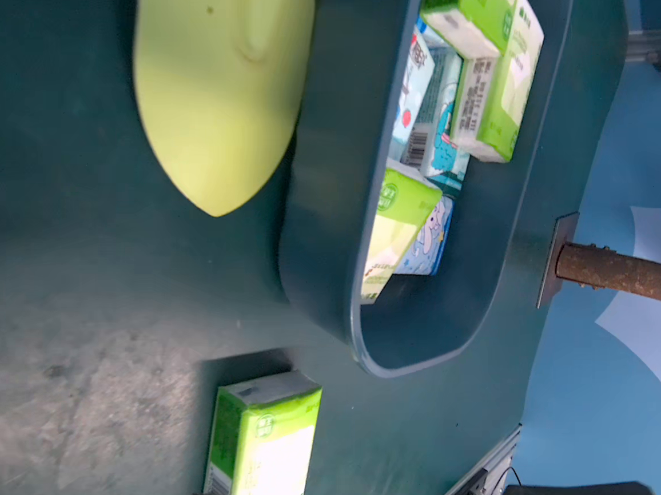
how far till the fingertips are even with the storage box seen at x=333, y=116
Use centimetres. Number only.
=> 10.9
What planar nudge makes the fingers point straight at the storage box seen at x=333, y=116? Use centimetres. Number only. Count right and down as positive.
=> (-1.3, -7.1)
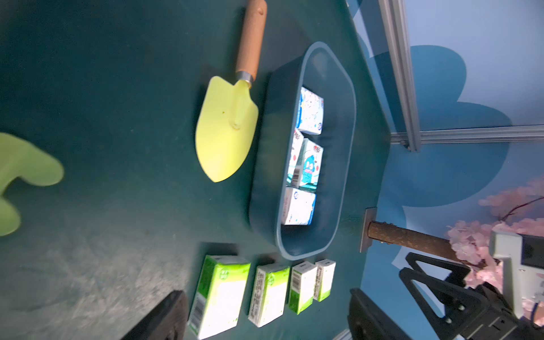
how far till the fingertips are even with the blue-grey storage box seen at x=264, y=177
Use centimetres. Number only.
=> 14.2
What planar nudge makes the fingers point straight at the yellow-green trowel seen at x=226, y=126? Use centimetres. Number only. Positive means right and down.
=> (-4.5, -4.5)
